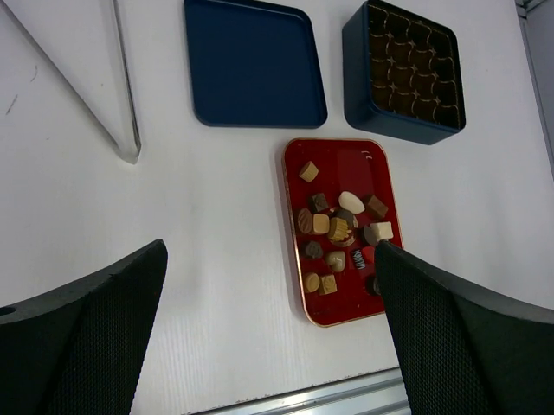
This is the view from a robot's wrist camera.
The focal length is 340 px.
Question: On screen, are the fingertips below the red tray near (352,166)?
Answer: Yes.

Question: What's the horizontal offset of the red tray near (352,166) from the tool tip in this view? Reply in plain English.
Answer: Roughly 11.3 centimeters to the right.

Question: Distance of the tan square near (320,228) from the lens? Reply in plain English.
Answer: That's 43.4 centimeters.

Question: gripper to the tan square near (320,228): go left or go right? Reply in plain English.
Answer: Right, that's it.

